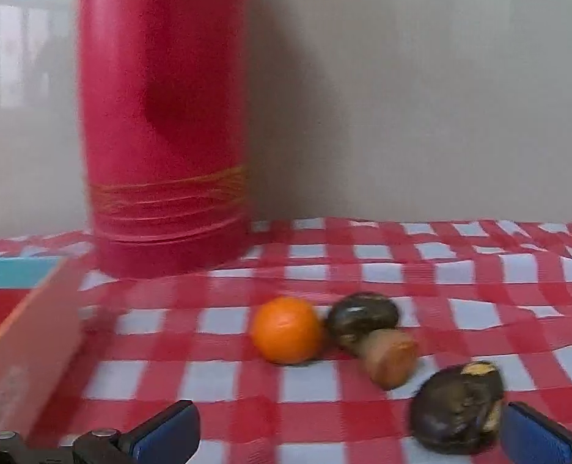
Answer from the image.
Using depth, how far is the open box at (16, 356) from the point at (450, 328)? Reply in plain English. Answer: The open box at (16, 356) and the point at (450, 328) are 259 mm apart.
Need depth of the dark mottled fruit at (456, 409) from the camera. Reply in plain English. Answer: In this image, the depth of the dark mottled fruit at (456, 409) is roughly 179 mm.
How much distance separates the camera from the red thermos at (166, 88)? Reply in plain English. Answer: Looking through the camera, the red thermos at (166, 88) is about 307 mm away.
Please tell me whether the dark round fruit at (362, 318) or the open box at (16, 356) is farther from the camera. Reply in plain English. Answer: Between the dark round fruit at (362, 318) and the open box at (16, 356), the greater distance from the camera belongs to the dark round fruit.
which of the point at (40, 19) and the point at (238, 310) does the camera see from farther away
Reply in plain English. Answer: For the point at (40, 19) versus the point at (238, 310), the deeper object is the point at (40, 19).
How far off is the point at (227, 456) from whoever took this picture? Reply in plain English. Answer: The photo places the point at (227, 456) at a depth of 188 mm.
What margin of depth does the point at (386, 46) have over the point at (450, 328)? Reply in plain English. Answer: The point at (386, 46) sits deeper in the scene than the point at (450, 328), by 165 mm.
